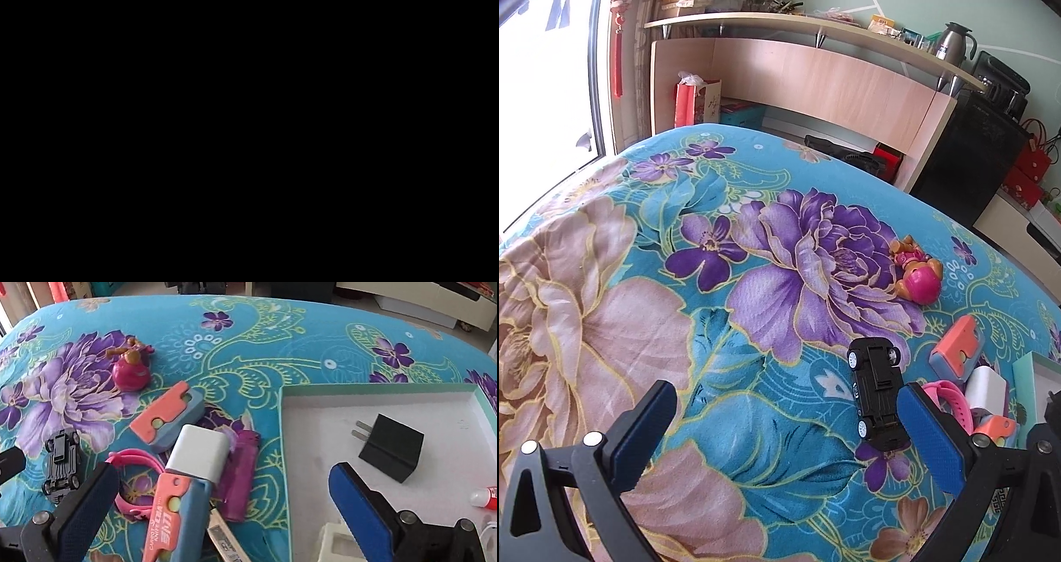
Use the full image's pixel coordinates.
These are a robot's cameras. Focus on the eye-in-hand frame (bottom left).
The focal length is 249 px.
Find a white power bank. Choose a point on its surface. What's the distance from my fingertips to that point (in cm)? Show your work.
Where the fingertips would meet: pixel (223, 461), depth ≈ 12.9 cm
White power bank: pixel (200, 451), depth ≈ 18.8 cm
Forward = object depth - fingertip depth = 18.8 - 12.9 = 5.9 cm
Right of the fingertips ≈ -1.8 cm
Down from the fingertips ≈ 0.8 cm
Total distance = sqrt(forward^2 + right^2 + down^2) = sqrt(5.9^2 + (-1.8)^2 + 0.8^2) = 6.2 cm
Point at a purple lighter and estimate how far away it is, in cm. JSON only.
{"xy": [242, 475], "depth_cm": 19.0}
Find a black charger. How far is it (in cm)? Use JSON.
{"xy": [390, 447], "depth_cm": 16.6}
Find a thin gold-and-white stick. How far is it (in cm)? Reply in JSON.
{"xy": [233, 551], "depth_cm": 13.9}
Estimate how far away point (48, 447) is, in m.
0.187
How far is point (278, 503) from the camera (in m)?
0.177
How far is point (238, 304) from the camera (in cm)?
35.4
